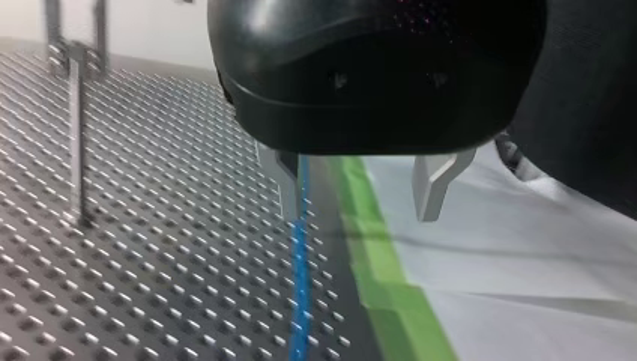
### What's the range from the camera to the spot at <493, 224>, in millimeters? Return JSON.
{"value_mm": 477}

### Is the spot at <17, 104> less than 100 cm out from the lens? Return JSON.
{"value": true}

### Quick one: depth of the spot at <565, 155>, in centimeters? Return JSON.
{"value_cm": 62.8}

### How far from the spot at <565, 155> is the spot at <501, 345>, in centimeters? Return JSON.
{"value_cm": 41.4}

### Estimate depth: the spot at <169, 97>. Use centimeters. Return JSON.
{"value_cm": 54.6}

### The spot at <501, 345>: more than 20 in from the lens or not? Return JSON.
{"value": false}

